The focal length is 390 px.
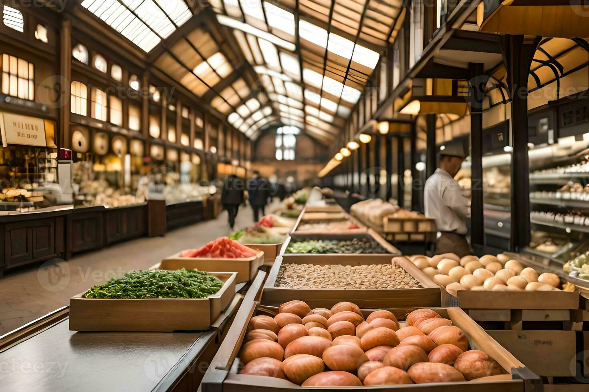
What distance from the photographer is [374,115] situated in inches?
307

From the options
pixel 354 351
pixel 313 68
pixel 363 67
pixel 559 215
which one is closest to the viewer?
pixel 354 351

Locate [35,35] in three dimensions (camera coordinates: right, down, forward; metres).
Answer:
(-3.15, -1.96, 4.75)

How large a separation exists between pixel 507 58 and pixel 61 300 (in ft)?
14.7

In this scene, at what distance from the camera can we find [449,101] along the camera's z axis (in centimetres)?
423

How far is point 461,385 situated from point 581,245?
11.9 feet

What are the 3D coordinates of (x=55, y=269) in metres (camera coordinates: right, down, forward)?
(-3.07, 0.94, 5.02)

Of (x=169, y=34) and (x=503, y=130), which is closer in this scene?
(x=503, y=130)

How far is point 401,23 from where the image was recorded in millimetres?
5445

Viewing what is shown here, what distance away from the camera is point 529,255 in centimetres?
287

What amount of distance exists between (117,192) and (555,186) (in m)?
8.60

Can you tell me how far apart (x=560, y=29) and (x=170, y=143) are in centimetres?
1228

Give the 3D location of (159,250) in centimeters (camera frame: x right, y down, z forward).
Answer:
(-268, 107, 772)

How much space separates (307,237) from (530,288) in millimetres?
2495

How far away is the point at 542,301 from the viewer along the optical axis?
1997 millimetres

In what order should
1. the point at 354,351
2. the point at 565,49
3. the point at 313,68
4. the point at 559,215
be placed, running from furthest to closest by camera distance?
the point at 313,68, the point at 559,215, the point at 565,49, the point at 354,351

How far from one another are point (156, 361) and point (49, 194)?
9.73 feet

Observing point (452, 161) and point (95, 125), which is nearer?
point (452, 161)

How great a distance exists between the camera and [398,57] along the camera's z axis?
18.2 feet

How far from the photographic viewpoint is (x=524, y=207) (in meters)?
3.31

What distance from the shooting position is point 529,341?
1.98 metres

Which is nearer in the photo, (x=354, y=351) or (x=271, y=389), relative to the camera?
(x=271, y=389)

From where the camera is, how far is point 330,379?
1.15 meters
